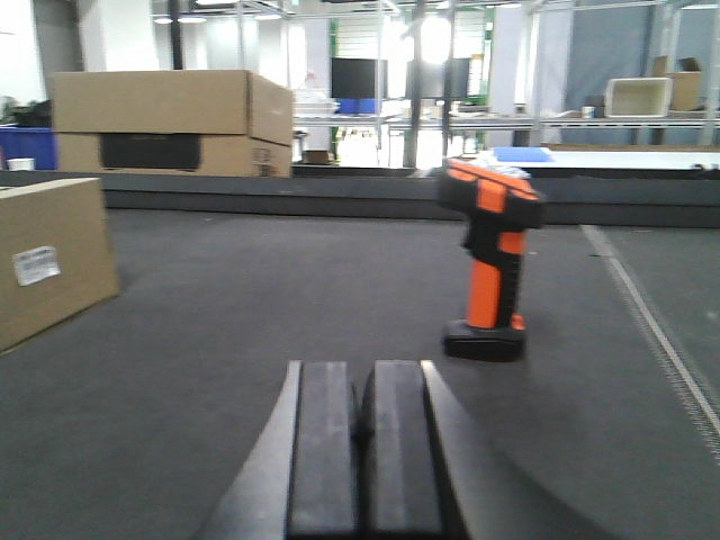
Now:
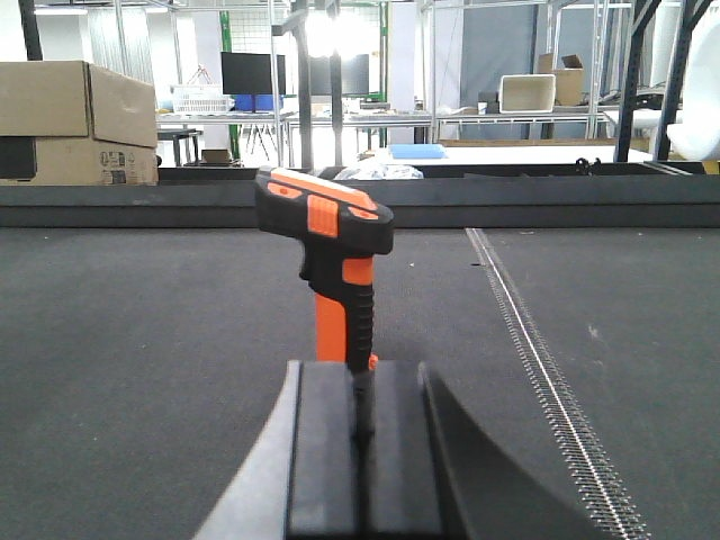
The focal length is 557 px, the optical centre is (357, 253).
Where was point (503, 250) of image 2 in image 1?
[620, 244]
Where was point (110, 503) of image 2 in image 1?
hidden
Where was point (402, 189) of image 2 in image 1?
hidden
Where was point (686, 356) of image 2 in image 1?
out of view
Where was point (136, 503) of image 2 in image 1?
hidden
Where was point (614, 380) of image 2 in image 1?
out of view
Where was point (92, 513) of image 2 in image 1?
hidden
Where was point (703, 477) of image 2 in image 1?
out of view
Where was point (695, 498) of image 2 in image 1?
out of view
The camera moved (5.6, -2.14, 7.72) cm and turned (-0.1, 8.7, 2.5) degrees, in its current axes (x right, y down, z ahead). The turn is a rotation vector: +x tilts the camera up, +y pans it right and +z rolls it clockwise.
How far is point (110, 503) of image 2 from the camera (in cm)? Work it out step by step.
Same point in image 1: hidden, so can't triangulate
Depth by eye ≈ 33.9 cm
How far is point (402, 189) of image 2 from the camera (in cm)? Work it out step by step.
Same point in image 1: hidden, so can't triangulate
Depth by eye ≈ 96.8 cm
